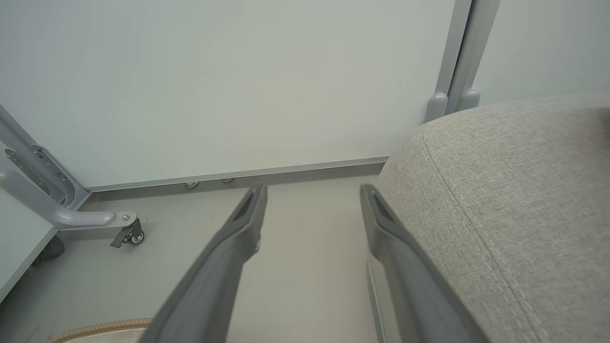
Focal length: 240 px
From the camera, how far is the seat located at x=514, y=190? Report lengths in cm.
15.6 cm.
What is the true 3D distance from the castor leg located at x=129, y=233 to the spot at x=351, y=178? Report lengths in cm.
57.5 cm.
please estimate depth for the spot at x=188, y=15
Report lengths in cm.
38.7 cm.
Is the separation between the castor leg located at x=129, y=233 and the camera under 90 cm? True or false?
True.
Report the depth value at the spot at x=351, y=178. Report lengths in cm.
65.7 cm.
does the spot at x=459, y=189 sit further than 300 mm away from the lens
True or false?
False.
